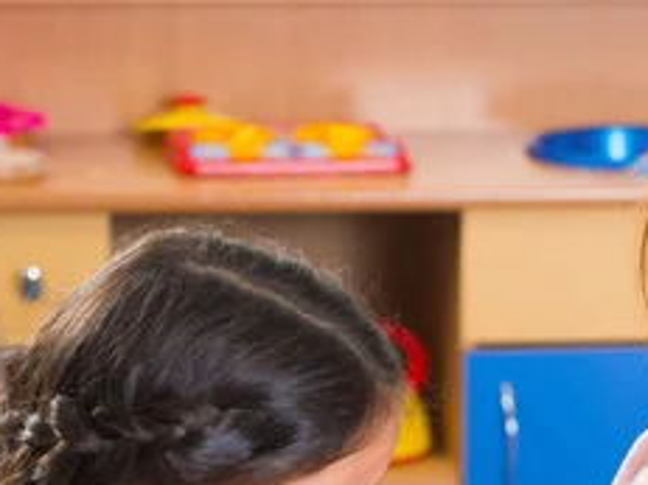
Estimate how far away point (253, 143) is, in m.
3.972
